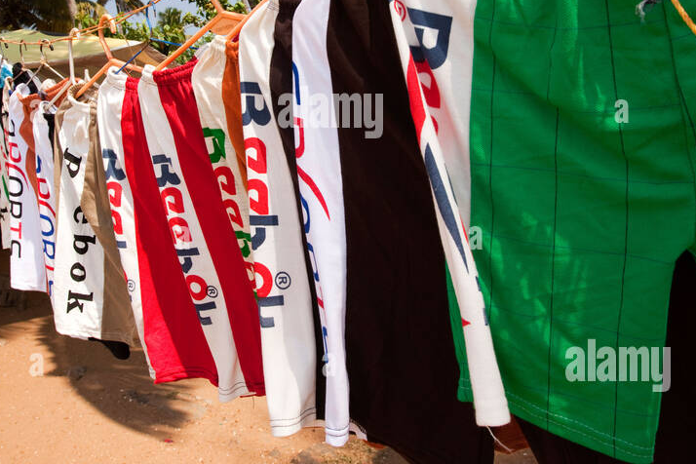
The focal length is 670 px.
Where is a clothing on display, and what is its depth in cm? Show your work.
Pixel: (276, 236)
Edges: (257, 8), (295, 430)
Apparent span = √((295 − 257)² + (430 − 8)²) = 424 px
Actual span ≈ 50.3 cm
Depth = focal length × actual span / apparent span = 670 × 50.3 / 424 = 79.5 cm
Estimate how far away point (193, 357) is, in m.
1.062
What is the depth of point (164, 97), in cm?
100.4
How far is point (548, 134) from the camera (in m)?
0.594
